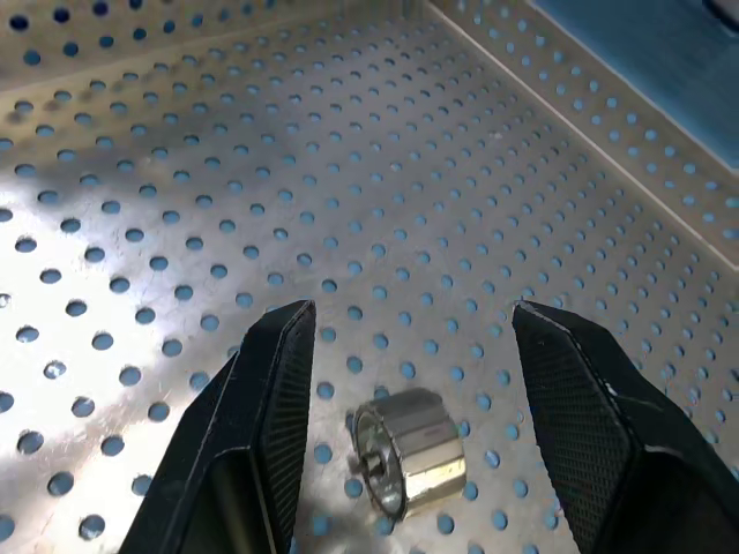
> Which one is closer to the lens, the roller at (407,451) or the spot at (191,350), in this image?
Pretty sure it's the roller at (407,451).
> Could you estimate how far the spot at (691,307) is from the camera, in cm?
The camera is 24.6 centimetres from the spot at (691,307).
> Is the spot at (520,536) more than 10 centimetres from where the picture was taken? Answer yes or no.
Yes.
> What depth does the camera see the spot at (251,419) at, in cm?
6.4 centimetres.
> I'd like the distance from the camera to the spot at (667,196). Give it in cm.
Its depth is about 28.0 centimetres.
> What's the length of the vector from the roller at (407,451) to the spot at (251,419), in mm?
Estimated: 75 millimetres.
